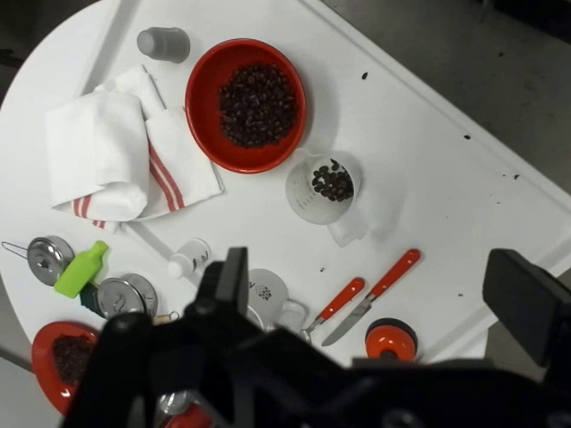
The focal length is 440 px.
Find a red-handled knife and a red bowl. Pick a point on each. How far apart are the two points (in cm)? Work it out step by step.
Red-handled knife: at (392, 276), depth ≈ 58.1 cm
Red bowl: at (207, 113), depth ≈ 59.1 cm
Difference across the image ≈ 33.2 cm
Depth difference = 59.1 − 58.1 = 1.0 cm
Total distance = √(difference across the image² + depth difference²) = √(33.2² + 1.0²) = 33.2 cm
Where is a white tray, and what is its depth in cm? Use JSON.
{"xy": [448, 220], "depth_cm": 54.6}
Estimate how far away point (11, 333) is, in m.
1.30
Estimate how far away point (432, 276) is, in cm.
57.4
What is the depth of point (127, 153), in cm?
60.0
